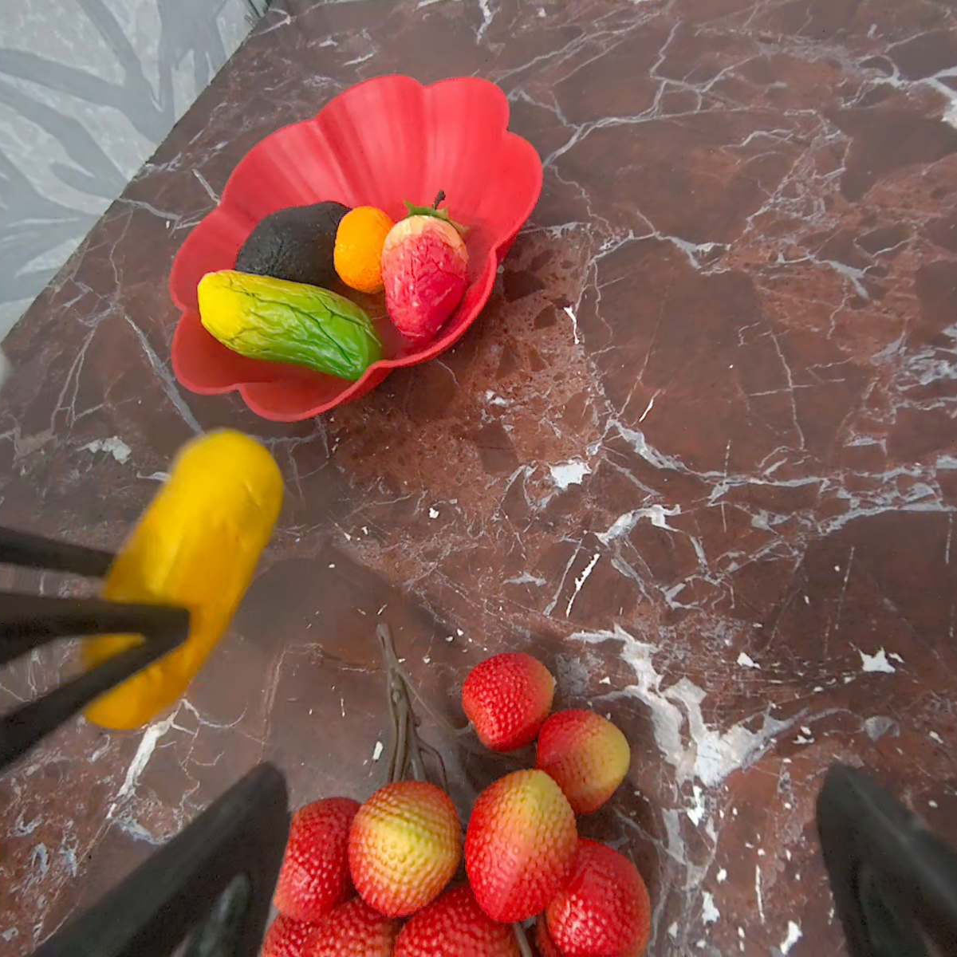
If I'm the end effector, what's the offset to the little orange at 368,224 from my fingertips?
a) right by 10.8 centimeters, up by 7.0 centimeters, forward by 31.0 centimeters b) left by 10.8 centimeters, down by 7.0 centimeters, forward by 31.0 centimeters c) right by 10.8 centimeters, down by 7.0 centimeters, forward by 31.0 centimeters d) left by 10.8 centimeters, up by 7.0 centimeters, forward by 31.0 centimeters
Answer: d
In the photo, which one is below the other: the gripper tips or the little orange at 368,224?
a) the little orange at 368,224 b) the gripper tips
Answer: b
